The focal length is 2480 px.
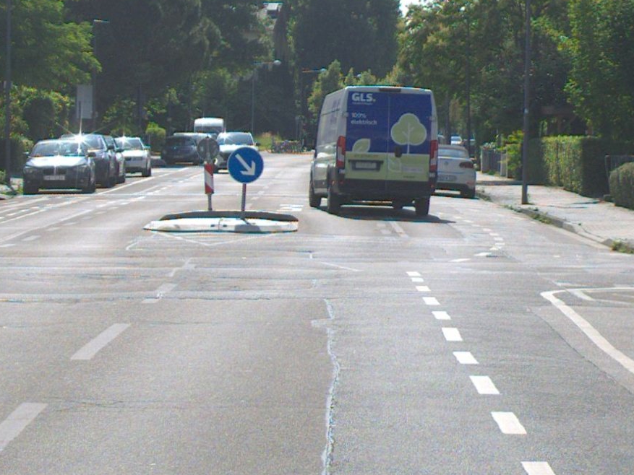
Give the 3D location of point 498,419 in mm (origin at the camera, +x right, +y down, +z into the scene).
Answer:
(956, 955, 13080)

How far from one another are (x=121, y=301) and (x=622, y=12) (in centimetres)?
4385

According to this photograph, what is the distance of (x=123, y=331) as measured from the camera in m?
18.4

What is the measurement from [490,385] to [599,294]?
980 cm

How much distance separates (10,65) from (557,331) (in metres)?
61.3

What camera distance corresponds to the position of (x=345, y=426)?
41.6ft

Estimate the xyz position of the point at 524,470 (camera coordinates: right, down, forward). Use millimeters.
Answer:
(930, 1039, 11129)

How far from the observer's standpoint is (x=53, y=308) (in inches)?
834

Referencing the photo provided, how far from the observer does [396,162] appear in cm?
4806

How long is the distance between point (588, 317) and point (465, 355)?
4.18 metres

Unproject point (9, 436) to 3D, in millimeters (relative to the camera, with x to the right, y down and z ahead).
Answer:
(-1490, 960, 12039)

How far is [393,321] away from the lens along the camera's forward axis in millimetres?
19691

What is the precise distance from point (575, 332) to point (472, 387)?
16.1 feet

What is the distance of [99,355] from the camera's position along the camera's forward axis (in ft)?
54.1

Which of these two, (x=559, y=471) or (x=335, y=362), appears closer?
(x=559, y=471)

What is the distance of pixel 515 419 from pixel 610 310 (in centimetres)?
921

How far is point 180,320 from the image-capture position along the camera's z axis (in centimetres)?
1948

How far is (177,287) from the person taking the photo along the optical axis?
24.1m

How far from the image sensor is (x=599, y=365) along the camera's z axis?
54.4 ft
